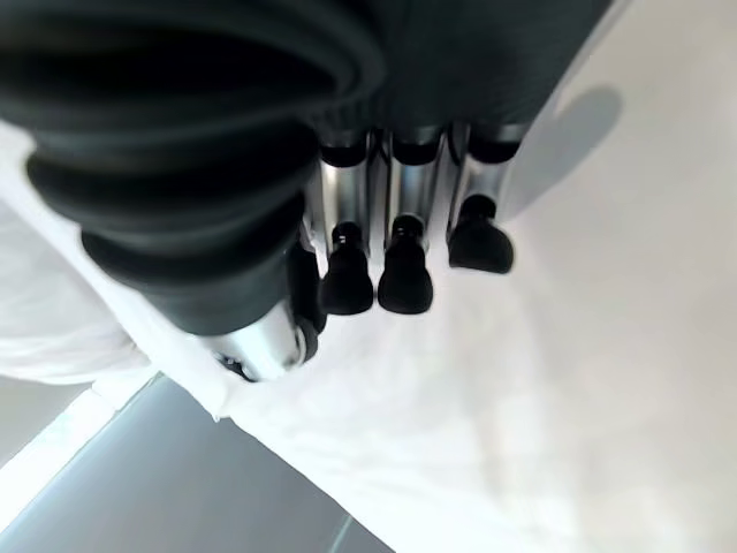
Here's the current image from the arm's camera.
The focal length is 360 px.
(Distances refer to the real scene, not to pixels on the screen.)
Find the distance between the spot at pixel (565, 310) and the spot at pixel (575, 277).

14mm

The spot at pixel (575, 277) and the spot at pixel (557, 96): which of them is farther from the lens?

the spot at pixel (575, 277)

What's the range from the camera to the spot at pixel (703, 134)?

79mm

Need depth of the spot at pixel (516, 277) from the camera.

123mm

How far is the spot at pixel (565, 310) from where the picture was taken?

121mm

